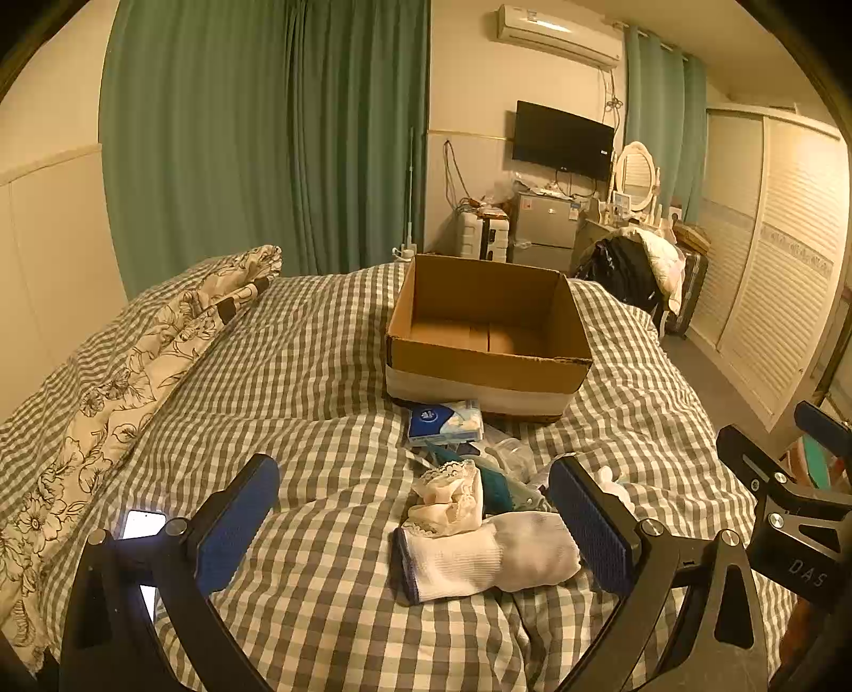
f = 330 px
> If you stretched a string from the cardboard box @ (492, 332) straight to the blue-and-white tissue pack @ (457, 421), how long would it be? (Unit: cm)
From the cardboard box @ (492, 332) to the blue-and-white tissue pack @ (457, 421) it is 20.7 cm.
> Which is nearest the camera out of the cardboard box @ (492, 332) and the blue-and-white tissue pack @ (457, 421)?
Comparing the cardboard box @ (492, 332) and the blue-and-white tissue pack @ (457, 421), the smaller distance from the camera belongs to the blue-and-white tissue pack.
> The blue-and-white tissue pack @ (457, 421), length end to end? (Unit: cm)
Measured along its longest side, the blue-and-white tissue pack @ (457, 421) is about 7.3 cm.
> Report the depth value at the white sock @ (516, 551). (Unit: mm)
The white sock @ (516, 551) lies at roughly 177 mm from the camera.
